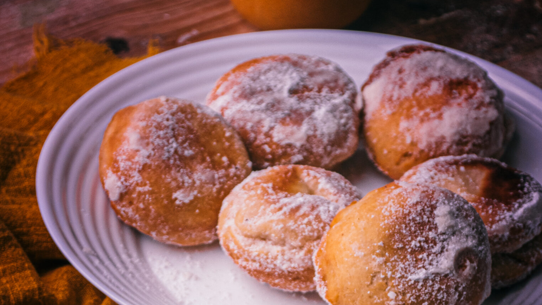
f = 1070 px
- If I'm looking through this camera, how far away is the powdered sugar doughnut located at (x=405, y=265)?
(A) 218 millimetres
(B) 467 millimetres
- (B)
